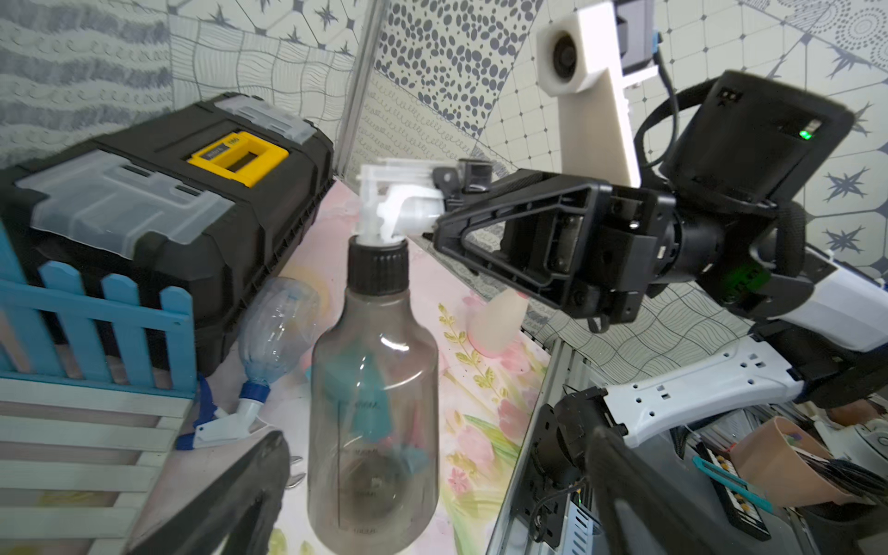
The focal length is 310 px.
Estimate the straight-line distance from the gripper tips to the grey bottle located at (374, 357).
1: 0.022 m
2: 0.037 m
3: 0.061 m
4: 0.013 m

3

